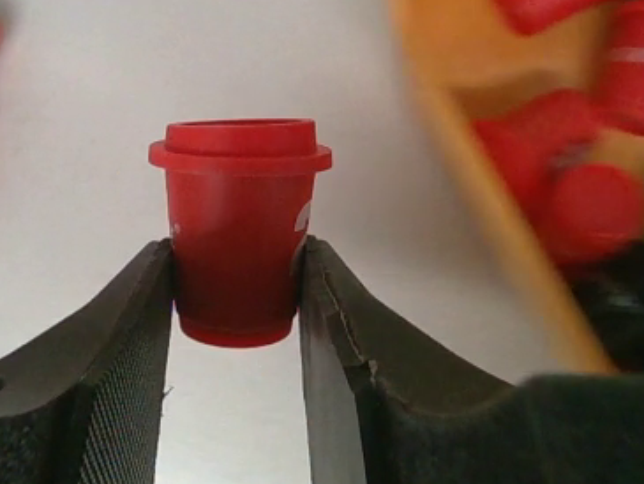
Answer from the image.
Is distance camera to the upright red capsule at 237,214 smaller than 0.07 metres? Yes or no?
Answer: no
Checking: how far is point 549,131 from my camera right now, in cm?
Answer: 23.8
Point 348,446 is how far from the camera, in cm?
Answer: 7.0
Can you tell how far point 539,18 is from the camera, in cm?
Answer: 25.7
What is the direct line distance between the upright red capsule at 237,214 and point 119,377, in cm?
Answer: 5.2
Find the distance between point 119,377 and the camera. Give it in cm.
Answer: 7.8
